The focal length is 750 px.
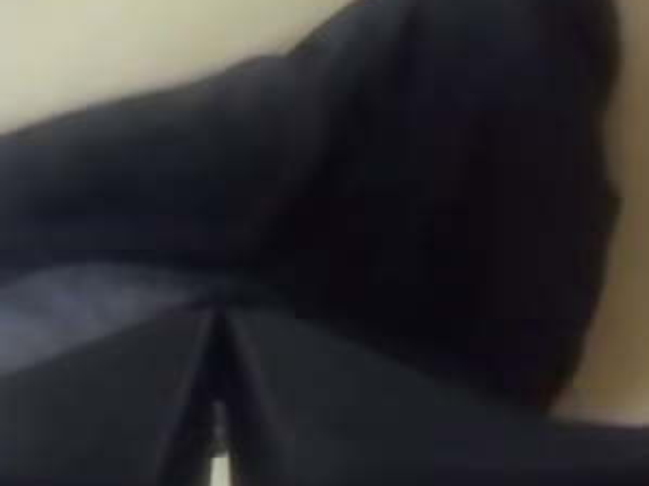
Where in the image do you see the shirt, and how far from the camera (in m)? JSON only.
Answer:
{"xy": [463, 146], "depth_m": 0.282}

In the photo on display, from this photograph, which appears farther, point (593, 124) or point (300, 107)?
point (300, 107)

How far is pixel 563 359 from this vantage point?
262 mm

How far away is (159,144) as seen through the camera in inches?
13.63

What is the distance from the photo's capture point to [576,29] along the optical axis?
262 mm

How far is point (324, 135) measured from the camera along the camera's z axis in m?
0.32

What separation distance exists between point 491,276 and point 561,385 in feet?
0.16

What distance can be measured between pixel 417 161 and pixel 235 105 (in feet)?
0.29

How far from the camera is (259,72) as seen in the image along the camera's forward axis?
318mm

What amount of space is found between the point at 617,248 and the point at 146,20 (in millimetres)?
270

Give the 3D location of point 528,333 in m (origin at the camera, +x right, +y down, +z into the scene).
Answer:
(0.073, 0.033, 0.259)

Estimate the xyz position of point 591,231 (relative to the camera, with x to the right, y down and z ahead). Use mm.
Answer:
(98, -2, 262)

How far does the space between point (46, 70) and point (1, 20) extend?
0.07 m

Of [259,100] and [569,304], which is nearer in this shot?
[569,304]

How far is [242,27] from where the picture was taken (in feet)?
1.14

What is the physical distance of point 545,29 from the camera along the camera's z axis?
0.854ft

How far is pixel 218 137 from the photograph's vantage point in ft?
1.10
